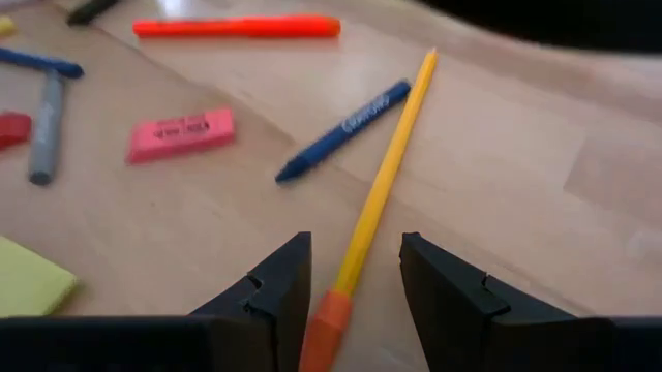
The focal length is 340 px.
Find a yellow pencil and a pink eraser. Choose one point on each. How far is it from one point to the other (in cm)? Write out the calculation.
Yellow pencil: at (329, 321), depth ≈ 10.3 cm
Pink eraser: at (163, 138), depth ≈ 15.2 cm
Offset in the image plane ≈ 9.8 cm
Depth offset = 15.2 - 10.3 = 4.9 cm
Straight-line distance = √(offset in the image plane² + depth offset²) = √(9.8² + 4.9²) = 11.0 cm
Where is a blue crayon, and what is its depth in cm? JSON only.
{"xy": [350, 127], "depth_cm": 15.5}
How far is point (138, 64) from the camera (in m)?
0.203
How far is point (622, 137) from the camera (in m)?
0.153
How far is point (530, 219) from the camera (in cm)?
12.7
